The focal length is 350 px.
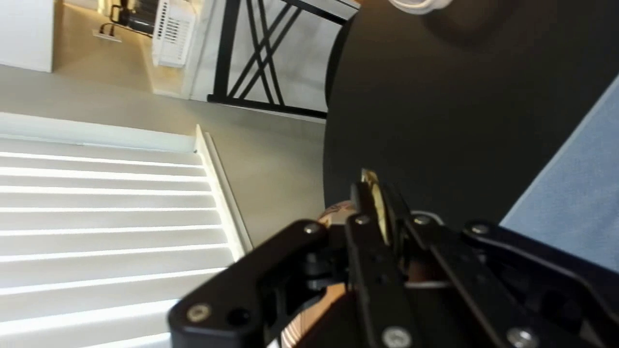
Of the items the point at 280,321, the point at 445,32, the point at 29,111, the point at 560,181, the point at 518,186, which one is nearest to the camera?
the point at 280,321

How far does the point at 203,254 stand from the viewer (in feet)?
3.165

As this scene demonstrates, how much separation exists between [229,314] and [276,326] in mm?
21

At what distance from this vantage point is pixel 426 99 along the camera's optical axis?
0.648 m

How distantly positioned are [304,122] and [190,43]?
745 millimetres

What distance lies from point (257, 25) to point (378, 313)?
1404 millimetres

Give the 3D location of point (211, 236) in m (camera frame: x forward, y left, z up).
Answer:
(1.027, 0.290, -0.178)

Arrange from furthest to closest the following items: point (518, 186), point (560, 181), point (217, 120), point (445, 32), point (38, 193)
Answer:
point (217, 120) → point (38, 193) → point (445, 32) → point (518, 186) → point (560, 181)

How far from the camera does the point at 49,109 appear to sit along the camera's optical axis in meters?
1.141

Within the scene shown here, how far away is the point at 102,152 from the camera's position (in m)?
1.139

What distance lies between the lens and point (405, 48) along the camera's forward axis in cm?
69.7

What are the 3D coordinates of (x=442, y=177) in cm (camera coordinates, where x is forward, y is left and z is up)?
(61.1, -22.6, -0.4)

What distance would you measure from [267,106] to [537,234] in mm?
1096

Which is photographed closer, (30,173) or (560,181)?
(560,181)

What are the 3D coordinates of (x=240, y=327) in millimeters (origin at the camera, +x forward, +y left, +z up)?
(87, 18, -38)

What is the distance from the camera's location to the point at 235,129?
1576 millimetres

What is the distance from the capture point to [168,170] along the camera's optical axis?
1176mm

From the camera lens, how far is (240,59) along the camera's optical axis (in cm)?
138.7

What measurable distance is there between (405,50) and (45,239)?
2.912 feet

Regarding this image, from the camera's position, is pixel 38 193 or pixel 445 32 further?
pixel 38 193

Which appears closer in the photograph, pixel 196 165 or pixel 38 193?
pixel 38 193

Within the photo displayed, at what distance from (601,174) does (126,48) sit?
1932 millimetres

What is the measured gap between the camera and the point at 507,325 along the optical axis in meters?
0.072
